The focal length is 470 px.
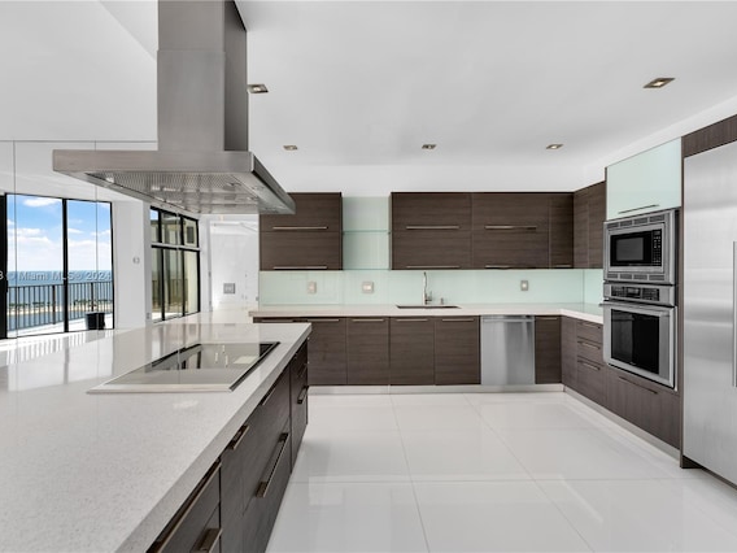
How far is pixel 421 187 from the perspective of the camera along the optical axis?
5419 millimetres

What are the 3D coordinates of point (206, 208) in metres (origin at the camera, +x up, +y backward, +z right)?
(0.43, -2.93, -1.01)

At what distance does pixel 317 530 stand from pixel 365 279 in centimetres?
333

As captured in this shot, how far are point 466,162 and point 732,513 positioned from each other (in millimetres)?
3848

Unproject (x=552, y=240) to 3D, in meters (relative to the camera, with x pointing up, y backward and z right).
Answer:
(0.38, -5.06, 1.95)

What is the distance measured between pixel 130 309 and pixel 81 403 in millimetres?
5941

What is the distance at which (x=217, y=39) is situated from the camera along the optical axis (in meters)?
2.05

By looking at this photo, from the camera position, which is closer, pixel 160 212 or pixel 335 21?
pixel 335 21

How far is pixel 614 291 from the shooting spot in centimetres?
370

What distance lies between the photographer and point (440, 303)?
5376 millimetres

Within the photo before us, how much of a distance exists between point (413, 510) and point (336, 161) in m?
3.69

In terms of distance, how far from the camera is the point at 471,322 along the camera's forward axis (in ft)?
15.7

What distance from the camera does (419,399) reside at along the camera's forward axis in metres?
4.63

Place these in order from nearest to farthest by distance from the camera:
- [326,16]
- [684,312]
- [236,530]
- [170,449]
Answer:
[170,449] → [236,530] → [326,16] → [684,312]

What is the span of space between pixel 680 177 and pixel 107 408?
10.8 ft

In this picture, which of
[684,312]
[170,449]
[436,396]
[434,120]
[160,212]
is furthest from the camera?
[160,212]

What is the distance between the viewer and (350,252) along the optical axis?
17.6 ft

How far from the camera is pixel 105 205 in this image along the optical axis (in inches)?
206

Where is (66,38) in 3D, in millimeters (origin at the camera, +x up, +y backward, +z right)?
(1284, -2511, -1627)

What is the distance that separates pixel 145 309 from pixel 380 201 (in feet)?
13.0

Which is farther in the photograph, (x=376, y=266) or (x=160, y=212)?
(x=160, y=212)

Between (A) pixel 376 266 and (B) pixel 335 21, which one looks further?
(A) pixel 376 266

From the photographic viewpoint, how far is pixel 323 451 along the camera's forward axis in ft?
10.8
